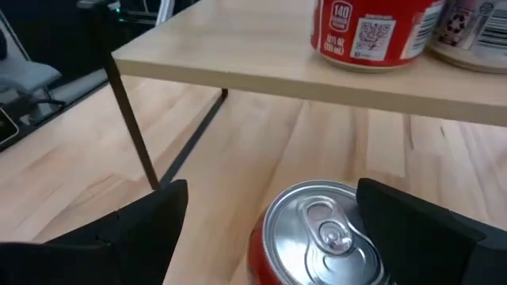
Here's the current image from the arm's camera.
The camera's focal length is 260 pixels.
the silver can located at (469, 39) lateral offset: 10.7 centimetres right
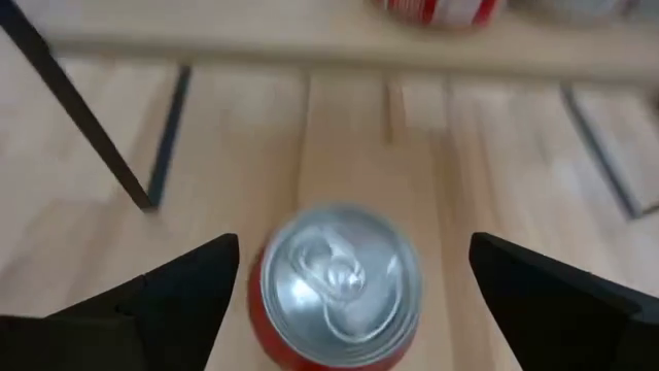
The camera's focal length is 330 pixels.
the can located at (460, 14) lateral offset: 4.4 centimetres right
